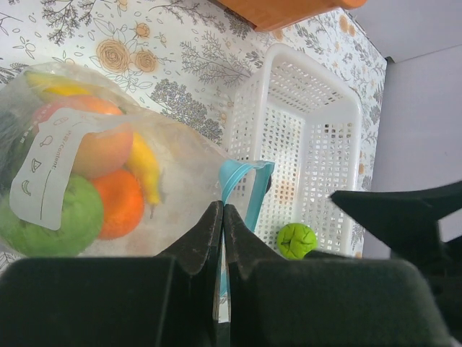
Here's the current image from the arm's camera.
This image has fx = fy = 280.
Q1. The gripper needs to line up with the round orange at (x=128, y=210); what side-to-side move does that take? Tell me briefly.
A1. I'd say 96 mm to the left.

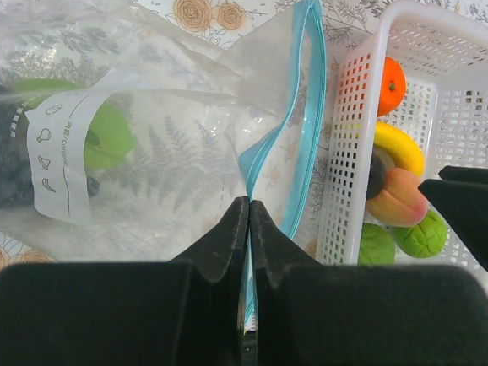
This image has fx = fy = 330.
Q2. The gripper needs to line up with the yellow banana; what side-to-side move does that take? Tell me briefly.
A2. I'd say 188 mm to the right.

